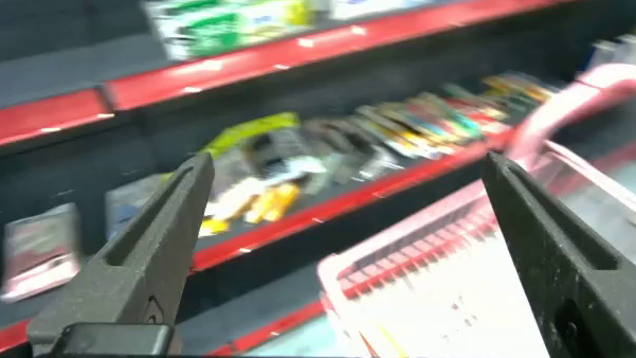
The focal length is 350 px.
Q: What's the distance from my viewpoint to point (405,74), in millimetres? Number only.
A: 1114
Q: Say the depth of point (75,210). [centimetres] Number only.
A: 88.8
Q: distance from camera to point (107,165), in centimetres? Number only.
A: 89.5
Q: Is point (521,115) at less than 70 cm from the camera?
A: no
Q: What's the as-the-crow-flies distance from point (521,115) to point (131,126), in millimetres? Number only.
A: 1111
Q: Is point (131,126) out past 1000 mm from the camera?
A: no
